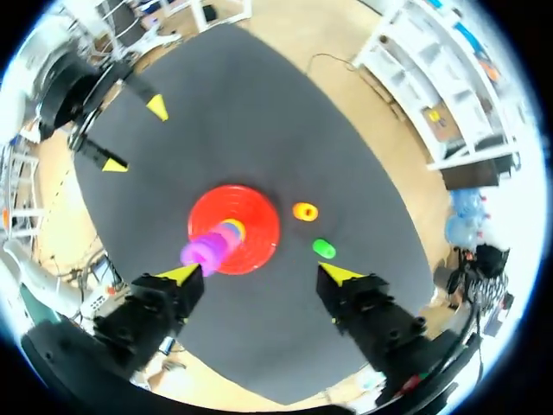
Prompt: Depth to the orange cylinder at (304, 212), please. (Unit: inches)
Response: Roughly 11.8 in.

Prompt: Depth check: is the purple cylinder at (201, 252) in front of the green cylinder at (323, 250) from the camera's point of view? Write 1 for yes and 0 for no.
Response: 1

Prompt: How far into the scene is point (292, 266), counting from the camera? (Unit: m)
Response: 0.349 m from the camera.

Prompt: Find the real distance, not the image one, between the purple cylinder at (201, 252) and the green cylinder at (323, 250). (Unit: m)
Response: About 0.223 m, straight-line.

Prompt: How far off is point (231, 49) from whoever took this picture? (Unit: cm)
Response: Roughly 34.5 cm.

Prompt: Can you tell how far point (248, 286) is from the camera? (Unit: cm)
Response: Looks like 34.6 cm.

